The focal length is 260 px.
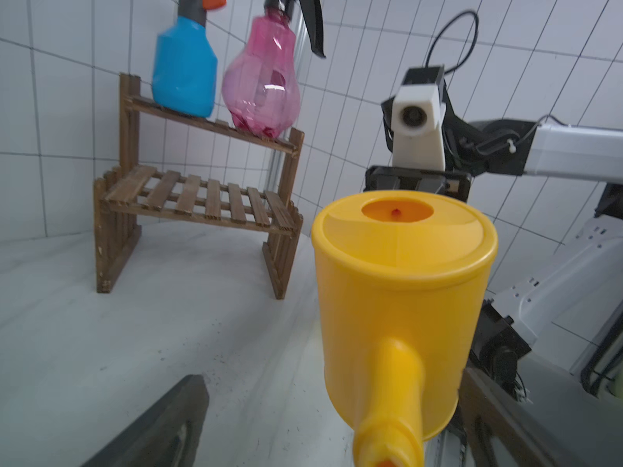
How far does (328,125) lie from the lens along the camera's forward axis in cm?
81.3

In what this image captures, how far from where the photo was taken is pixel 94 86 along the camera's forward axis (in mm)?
501

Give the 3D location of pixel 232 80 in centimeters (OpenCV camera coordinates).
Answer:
(-12.9, -23.7, 44.0)

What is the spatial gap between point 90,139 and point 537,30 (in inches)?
37.09

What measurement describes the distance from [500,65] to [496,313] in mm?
536

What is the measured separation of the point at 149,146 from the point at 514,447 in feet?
2.456

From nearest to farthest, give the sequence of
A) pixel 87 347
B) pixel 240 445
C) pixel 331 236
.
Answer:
pixel 331 236 → pixel 240 445 → pixel 87 347

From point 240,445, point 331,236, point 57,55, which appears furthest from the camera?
point 57,55

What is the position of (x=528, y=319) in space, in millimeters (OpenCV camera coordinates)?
(319, 118, 370)

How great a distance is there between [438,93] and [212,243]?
545 millimetres

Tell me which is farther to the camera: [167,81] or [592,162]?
[167,81]

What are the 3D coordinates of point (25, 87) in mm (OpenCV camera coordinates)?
(-446, -214, 432)

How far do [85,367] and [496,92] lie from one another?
34.28 inches

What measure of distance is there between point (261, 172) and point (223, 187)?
14.56 inches

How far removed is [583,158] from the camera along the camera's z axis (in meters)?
0.298

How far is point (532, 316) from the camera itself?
370mm

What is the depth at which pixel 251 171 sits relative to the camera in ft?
2.980

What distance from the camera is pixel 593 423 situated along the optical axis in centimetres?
45.4

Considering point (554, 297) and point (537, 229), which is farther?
point (537, 229)

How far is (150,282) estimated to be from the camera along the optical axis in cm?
45.1

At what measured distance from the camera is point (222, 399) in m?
0.316

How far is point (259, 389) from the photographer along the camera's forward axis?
1.112 ft

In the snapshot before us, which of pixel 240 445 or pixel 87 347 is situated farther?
pixel 87 347
